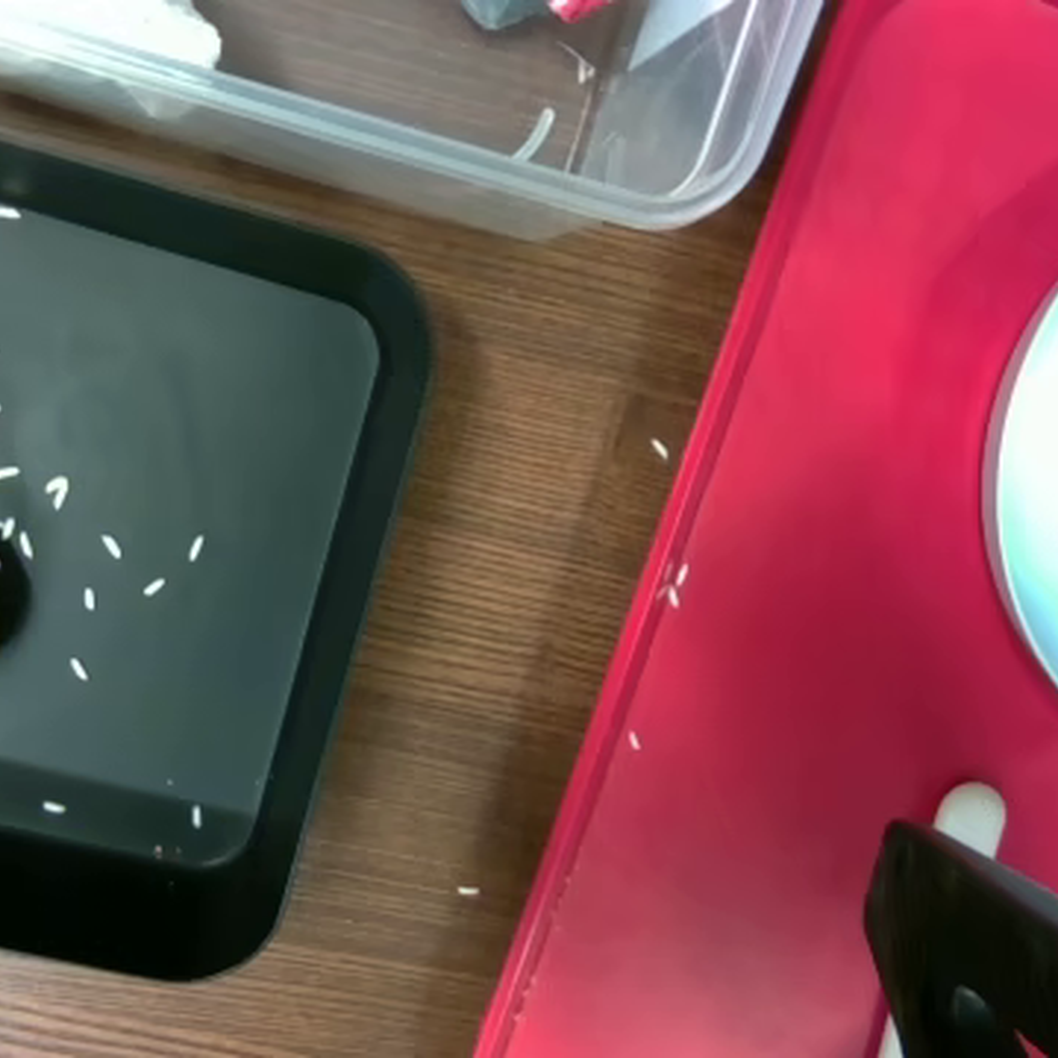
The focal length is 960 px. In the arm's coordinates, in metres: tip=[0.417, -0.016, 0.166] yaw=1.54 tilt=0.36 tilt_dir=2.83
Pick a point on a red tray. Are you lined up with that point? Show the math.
Red tray: pixel (830, 689)
Spot straight below the gripper: (349, 586)
Gap right in the image ≈ 0.145 m
Gap up in the image ≈ -0.035 m
Image right, in the arm's axes = (cos(yaw), sin(yaw)) = (cos(1.54), sin(1.54)) = (0.031, 1.000)
Image up, in the arm's axes = (-sin(yaw), cos(yaw)) = (-1.000, 0.031)
Move = gap right · image right + gap up · image up = 0.145 · (0.031, 1.000) + (-0.035) · (-1.000, 0.031) = (0.039, 0.144) m
Goal = tip + move = (0.417, -0.016) + (0.039, 0.144) = (0.456, 0.128) m
Distance to move = √(0.039² + 0.144²) = 0.149 m
Lined up (within 0.02 m)? 0.149 ≥ 0.02, so no
